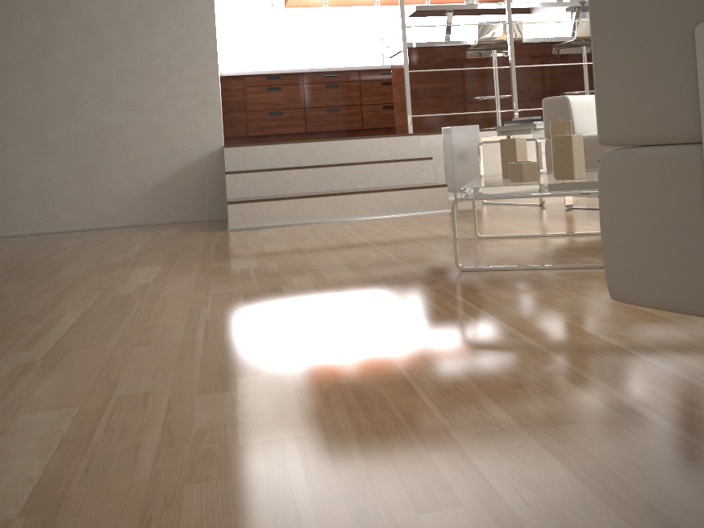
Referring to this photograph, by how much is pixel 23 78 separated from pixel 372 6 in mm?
4787

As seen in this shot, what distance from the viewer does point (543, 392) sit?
3.71 ft

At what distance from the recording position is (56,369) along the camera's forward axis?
145 cm

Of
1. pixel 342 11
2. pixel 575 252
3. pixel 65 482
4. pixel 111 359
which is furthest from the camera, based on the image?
pixel 342 11

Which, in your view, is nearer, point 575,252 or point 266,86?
point 575,252

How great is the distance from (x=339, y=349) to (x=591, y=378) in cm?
49

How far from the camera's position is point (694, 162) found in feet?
2.45

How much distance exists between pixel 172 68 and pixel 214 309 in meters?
2.82

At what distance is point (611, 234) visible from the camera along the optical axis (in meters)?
0.85

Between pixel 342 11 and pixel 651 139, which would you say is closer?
pixel 651 139

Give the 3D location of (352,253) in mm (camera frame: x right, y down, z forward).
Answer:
(0, -41, 2654)

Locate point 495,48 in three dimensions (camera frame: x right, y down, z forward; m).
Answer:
(1.19, -1.76, 5.61)

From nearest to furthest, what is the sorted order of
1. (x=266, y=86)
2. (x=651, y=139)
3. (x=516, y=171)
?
1. (x=651, y=139)
2. (x=516, y=171)
3. (x=266, y=86)

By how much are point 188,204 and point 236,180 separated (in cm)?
60

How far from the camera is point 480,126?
5.98 meters

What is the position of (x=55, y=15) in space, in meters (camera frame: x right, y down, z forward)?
(-1.78, -1.48, 4.09)

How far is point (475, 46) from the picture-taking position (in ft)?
17.7

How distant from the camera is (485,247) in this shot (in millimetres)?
2578

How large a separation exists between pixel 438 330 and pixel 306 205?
2.34 m

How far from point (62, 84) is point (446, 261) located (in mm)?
2942

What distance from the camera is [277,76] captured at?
23.8 ft

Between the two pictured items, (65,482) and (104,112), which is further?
(104,112)

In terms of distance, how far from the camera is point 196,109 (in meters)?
4.32
